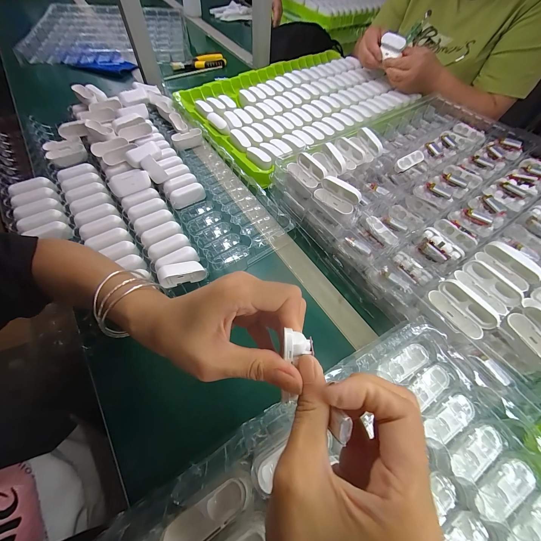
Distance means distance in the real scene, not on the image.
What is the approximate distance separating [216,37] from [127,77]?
44.0cm

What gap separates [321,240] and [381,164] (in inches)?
8.26

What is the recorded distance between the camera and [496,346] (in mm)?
296

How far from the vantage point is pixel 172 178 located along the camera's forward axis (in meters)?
0.436

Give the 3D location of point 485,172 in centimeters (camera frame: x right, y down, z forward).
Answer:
(38.4, -17.5, 42.5)

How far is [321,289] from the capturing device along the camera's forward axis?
0.376 meters

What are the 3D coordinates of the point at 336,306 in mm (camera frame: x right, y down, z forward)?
(100, 55, 364)

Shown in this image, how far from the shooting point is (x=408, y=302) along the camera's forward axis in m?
0.316

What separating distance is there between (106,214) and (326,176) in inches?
14.17

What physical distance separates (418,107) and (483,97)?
28.6 centimetres

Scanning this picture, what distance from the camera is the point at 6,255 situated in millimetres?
234

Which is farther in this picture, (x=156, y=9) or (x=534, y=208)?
(x=156, y=9)

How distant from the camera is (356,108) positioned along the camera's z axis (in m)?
0.596

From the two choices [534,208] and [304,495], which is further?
[534,208]

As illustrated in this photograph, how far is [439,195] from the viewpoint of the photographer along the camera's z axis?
39.2 centimetres

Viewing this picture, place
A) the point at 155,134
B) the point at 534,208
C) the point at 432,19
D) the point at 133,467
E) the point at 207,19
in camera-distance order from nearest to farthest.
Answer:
the point at 133,467 < the point at 534,208 < the point at 155,134 < the point at 432,19 < the point at 207,19

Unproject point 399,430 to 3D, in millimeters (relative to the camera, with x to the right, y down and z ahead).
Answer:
(60, 75, 111)

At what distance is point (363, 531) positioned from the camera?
3.83 inches

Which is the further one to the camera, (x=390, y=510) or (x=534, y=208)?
(x=534, y=208)

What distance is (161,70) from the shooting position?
76.1 centimetres

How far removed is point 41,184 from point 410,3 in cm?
98.8

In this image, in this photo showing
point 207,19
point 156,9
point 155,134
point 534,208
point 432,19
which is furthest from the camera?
point 207,19

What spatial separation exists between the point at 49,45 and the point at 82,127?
0.550m
